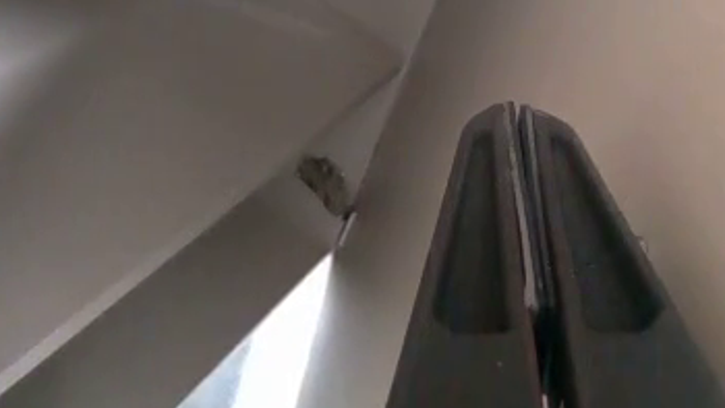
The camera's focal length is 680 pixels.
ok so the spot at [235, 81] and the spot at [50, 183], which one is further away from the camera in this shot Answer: the spot at [235, 81]
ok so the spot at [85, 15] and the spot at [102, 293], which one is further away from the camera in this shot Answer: the spot at [85, 15]
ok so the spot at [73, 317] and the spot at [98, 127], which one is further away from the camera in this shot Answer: the spot at [98, 127]
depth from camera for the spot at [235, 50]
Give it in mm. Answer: 463mm
